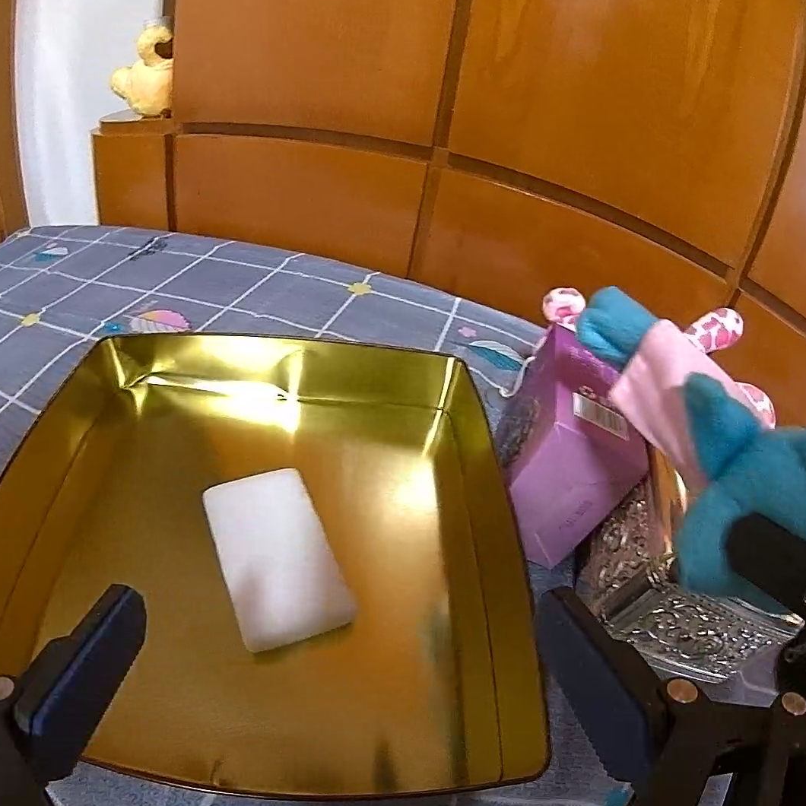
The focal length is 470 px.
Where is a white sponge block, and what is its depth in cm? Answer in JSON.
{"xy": [279, 557], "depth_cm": 23.3}
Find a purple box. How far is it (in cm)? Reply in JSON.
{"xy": [570, 469], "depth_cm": 21.7}
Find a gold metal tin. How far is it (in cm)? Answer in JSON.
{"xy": [478, 454], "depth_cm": 28.3}
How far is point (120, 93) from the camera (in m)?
0.565
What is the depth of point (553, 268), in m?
0.479
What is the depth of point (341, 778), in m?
0.176
